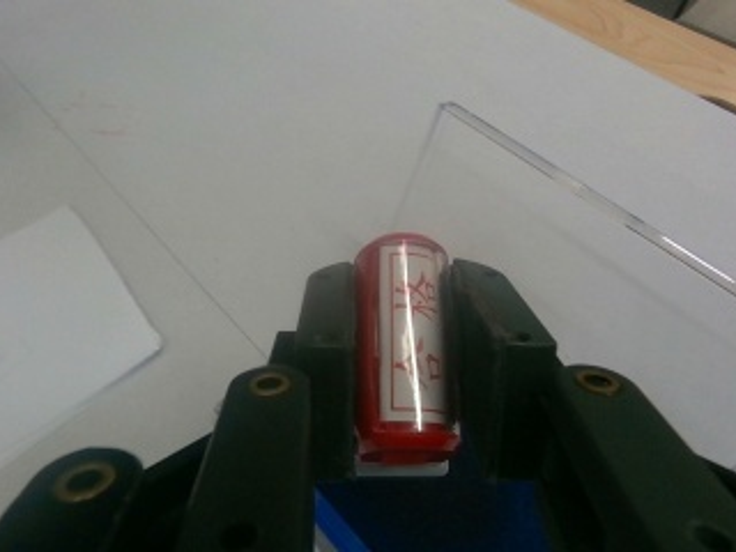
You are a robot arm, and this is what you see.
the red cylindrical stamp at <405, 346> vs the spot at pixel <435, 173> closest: The red cylindrical stamp at <405, 346>.
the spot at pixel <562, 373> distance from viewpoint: 2.9 inches.
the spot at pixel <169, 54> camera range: 13.0 inches.
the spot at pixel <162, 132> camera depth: 11.5 inches.
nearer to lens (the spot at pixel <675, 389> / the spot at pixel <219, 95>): The spot at pixel <675, 389>.
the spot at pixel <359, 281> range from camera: 4.1 inches.
